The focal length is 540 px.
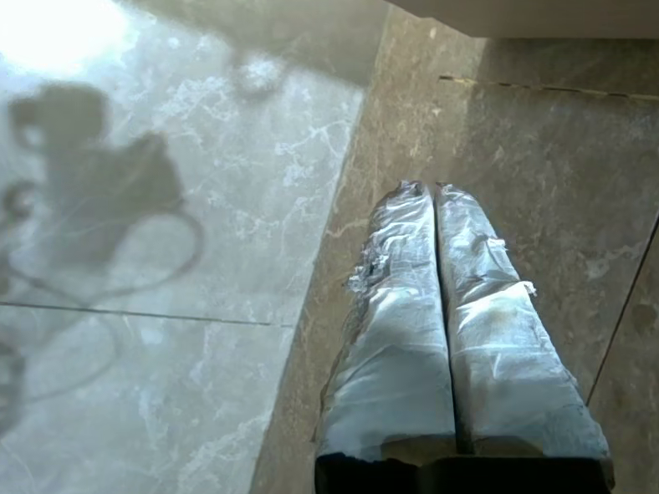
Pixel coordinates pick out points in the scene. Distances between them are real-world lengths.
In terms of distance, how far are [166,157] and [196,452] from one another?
414 millimetres

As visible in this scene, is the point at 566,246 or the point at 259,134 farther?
the point at 259,134

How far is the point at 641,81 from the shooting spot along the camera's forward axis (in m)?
0.37

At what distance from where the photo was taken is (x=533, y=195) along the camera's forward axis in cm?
44.5

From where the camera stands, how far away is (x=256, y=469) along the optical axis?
0.83 m

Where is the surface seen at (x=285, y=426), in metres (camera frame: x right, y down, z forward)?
(-0.061, 0.255, 0.781)

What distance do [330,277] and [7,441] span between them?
418 millimetres

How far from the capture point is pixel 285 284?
2.469 ft

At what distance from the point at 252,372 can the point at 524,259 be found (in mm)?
459

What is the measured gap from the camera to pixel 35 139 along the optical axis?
57.7 cm

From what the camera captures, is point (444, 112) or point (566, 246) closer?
point (566, 246)

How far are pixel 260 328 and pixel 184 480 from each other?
0.794 ft

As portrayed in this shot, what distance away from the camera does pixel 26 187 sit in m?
0.59

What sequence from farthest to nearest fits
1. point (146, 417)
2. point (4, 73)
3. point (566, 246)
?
point (146, 417) → point (4, 73) → point (566, 246)

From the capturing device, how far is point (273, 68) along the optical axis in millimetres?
656

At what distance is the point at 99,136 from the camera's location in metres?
0.60

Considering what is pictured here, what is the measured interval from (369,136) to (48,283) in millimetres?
407

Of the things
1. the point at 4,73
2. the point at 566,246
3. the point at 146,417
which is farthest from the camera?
the point at 146,417

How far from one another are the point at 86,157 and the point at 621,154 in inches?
20.66

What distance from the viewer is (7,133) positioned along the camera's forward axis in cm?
56.5

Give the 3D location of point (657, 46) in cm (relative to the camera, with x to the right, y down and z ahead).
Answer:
(23.5, -14.4, 35.9)

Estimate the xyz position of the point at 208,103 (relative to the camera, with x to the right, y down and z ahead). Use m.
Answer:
(-0.139, -0.167, 0.636)
